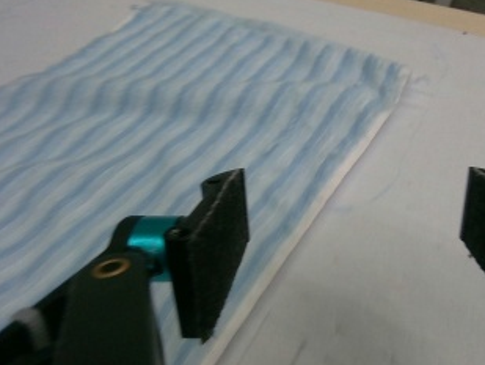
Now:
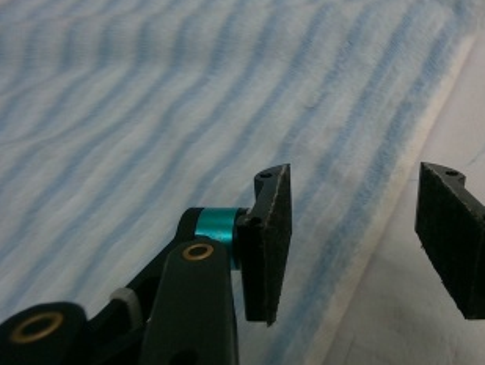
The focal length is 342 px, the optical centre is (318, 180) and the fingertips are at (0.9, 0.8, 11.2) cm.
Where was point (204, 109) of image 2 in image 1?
[190, 149]
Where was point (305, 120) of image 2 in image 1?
[260, 161]
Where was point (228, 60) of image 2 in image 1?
[212, 116]
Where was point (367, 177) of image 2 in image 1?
[296, 203]
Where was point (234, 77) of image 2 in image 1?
[215, 128]
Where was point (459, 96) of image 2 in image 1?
[371, 153]
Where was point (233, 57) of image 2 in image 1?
[216, 114]
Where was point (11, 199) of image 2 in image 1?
[40, 201]
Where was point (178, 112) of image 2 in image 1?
[170, 149]
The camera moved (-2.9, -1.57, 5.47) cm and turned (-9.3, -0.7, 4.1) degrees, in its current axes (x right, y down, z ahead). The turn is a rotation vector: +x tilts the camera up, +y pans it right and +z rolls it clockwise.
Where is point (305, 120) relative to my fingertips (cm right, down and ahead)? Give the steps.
Match in image 1: (260, 161)
Lens distortion: small
Without the rotation = (260, 161) rotated by (9.3, 0.7, -4.1) degrees = (260, 109)
Disparity in x = 260 - 305 = -45 px
Pixels from centre = 260 - 318 = -58 px
Depth = (focal length · move right - pixels from centre · move ahead) / disparity = (342 · (-2.9) - (-58) · 5.47) / (-45) = (-991.8 - (-317.26)) / (-45) = -674.54 / (-45) = 15.0 cm
Right of the camera = (x - centre x) · depth / focal length = (305 - 318) · 15.0 / 342 = -0.6 cm
Down from the camera = (y - centre y) · depth / focal length = (120 - 180) · 15.0 / 342 = -2.6 cm
Offset = (right, down, depth) - fingertips = (-0.6, -2.6, 15.0) - (0.9, 0.8, 11.2) = (-1.5, -3.4, 3.8) cm
Between the fingers? no
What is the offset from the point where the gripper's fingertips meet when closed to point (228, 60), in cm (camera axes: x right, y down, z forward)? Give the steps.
Match in image 1: (212, 116)
Lens distortion: small
Without the rotation = (212, 116) rotated by (9.3, 0.7, -4.1) degrees = (206, 65)
Disparity in x = 206 - 228 = -22 px
Pixels from centre = 206 - 318 = -112 px
Depth = (focal length · move right - pixels from centre · move ahead) / disparity = (342 · (-2.9) - (-112) · 5.47) / (-22) = (-991.8 - (-612.64)) / (-22) = -379.16 / (-22) = 17.2 cm
Right of the camera = (x - centre x) · depth / focal length = (228 - 318) · 17.2 / 342 = -4.5 cm
Down from the camera = (y - centre y) · depth / focal length = (60 - 180) · 17.2 / 342 = -6.0 cm
Offset = (right, down, depth) - fingertips = (-4.5, -6.0, 17.2) - (0.9, 0.8, 11.2) = (-5.4, -6.8, 6.0) cm
Between the fingers? no
